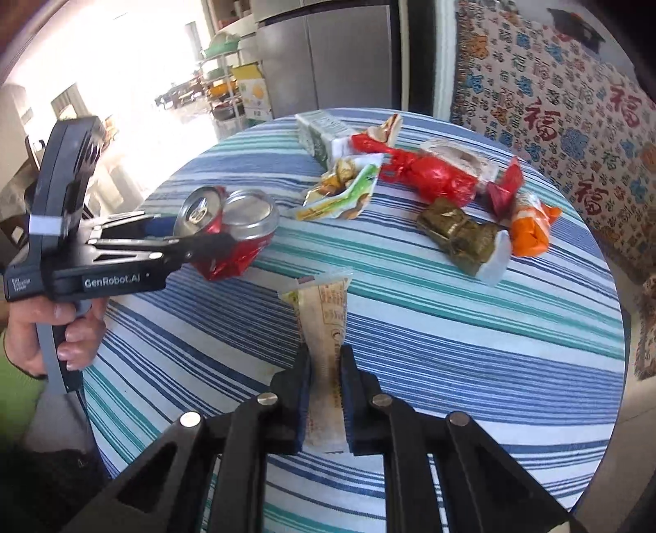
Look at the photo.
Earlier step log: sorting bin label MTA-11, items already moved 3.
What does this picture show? It shows a round table with a striped cloth, where a hand-held gripper holds a red can near several wrapped packets while another black gripper reaches in from the bottom edge.
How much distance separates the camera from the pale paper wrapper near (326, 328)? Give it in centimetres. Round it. 12
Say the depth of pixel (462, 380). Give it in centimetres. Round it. 15
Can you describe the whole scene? A round table covered in a blue, green and white striped cloth holds a small pile of colourful wrapped packets. At the left, a person's hand works a black gripper closed around a red can, and the black jaws of another gripper extend from the bottom edge around a pale wrapper. Behind the table are a grey cabinet or appliance, a patterned fabric surface with red characters, and a bright area at the upper left.
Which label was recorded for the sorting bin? The sorting bin's label was MTA-11.
